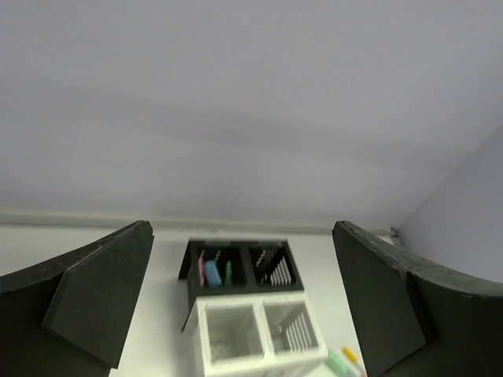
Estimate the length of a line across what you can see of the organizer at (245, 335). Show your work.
Real size ≈ 22.5 cm
Opposite edges: (185, 334), (320, 334)
Apparent size = 320 - 185 = 135 px
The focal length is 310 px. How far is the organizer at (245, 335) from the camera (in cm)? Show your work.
Depth = focal length * real size / apparent size = 310 * 22.5 / 135 = 51.7 cm
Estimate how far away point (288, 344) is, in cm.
53.7
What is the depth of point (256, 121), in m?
0.580
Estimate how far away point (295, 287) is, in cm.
52.1
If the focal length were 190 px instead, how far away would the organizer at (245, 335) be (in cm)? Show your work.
Depth = focal length * real size / apparent size = 190 * 22.5 / 135 = 31.7 cm
